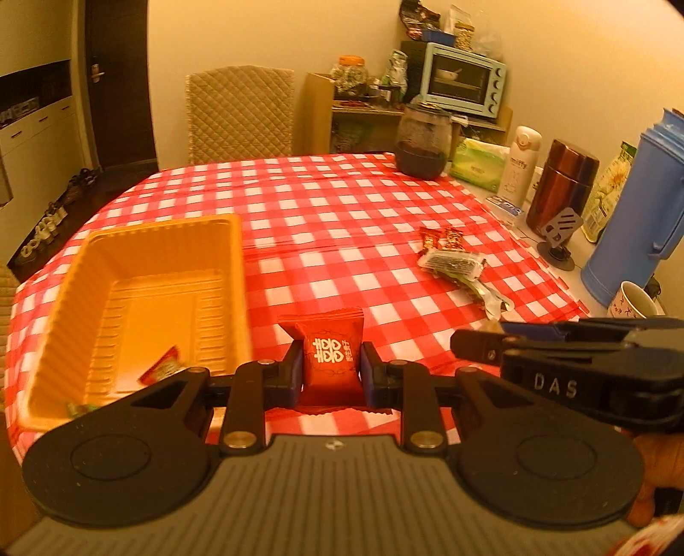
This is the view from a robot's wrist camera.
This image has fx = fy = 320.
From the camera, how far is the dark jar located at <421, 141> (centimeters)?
roughly 63.6 centimeters
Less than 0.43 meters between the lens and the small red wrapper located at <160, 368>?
yes
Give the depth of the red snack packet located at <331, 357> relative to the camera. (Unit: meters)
roughly 0.138 meters
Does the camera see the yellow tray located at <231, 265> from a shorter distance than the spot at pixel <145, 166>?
yes
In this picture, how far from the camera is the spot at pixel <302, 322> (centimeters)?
roughly 15.0 centimeters
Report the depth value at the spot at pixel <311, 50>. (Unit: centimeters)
roughly 120.2 centimeters
